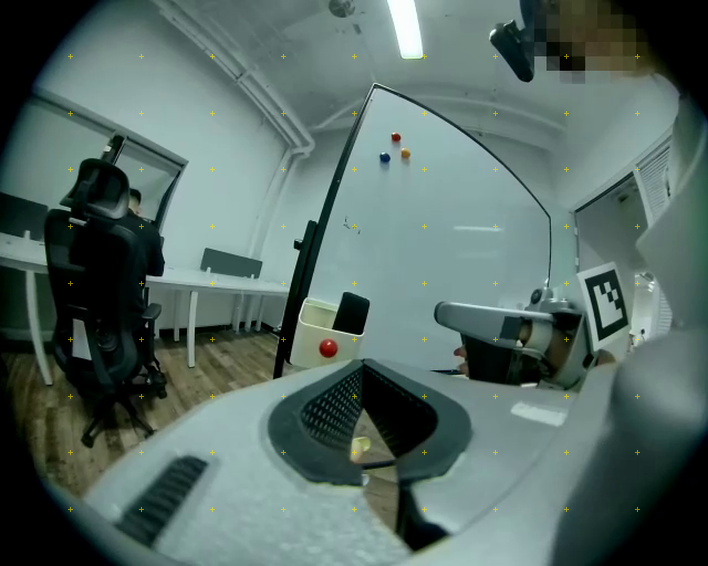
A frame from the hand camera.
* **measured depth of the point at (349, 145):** 36.4 cm
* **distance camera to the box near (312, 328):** 26.7 cm
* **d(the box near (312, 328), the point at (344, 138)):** 279.2 cm
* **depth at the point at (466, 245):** 45.1 cm
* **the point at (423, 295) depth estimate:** 42.1 cm
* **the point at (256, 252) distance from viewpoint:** 213.1 cm
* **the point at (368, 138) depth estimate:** 37.5 cm
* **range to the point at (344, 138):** 201.1 cm
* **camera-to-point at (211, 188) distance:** 133.4 cm
